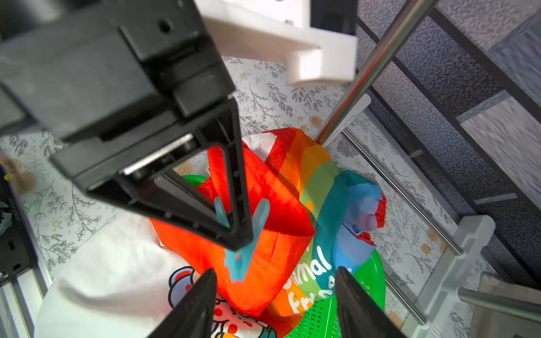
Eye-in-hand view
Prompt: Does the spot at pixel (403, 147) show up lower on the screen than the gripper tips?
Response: No.

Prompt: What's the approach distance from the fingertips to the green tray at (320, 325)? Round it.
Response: 5 inches.

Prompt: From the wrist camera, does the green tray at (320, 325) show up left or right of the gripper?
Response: Right.

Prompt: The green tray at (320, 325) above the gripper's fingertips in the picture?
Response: No.

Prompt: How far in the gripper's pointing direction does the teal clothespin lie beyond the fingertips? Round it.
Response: 1 inch.

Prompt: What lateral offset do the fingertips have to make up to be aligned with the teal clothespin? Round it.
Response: Left by 1 inch.

